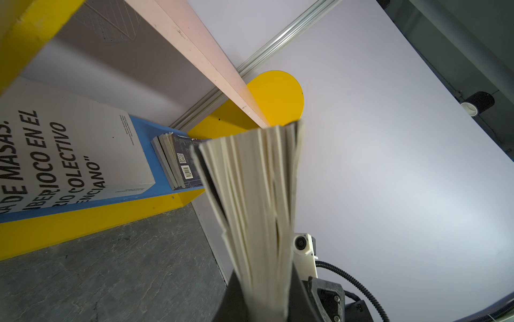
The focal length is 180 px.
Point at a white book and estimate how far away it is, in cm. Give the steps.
Location: (72, 145)
Edge pixels: (62, 90), (78, 202)
Size in pixels = sqrt((78 - 62)^2 + (202 - 90)^2) = 113 px
True size: about 15.7 cm
Distance = focal length * true size / size in pixels = 180 * 15.7 / 113 = 25.0 cm
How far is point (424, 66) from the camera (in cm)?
59.7
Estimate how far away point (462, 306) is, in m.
0.52
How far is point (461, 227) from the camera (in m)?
0.53
